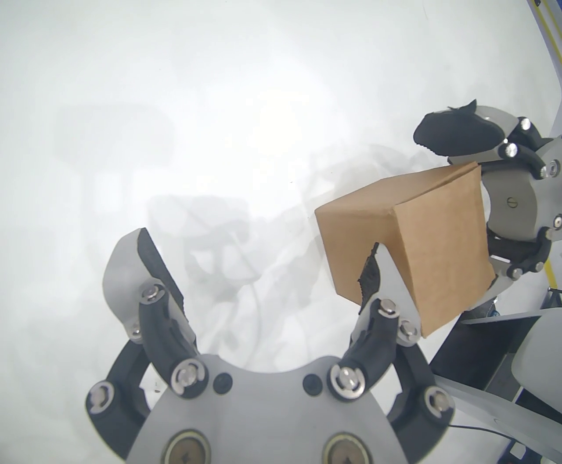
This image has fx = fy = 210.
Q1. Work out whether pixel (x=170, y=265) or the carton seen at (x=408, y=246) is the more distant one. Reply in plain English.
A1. Of pixel (x=170, y=265) and the carton seen at (x=408, y=246), the more distant from the viewpoint is pixel (x=170, y=265).

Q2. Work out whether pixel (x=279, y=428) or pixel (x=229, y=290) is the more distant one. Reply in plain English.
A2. Of pixel (x=279, y=428) and pixel (x=229, y=290), the more distant from the viewpoint is pixel (x=229, y=290).

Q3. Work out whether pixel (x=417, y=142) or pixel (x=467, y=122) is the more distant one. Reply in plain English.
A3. Of pixel (x=417, y=142) and pixel (x=467, y=122), the more distant from the viewpoint is pixel (x=417, y=142).

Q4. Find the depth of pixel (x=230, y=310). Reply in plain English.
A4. Pixel (x=230, y=310) lies at roughly 16.4 cm from the camera.

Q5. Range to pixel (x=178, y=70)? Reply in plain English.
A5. The z-distance from the camera to pixel (x=178, y=70) is 14.0 cm.

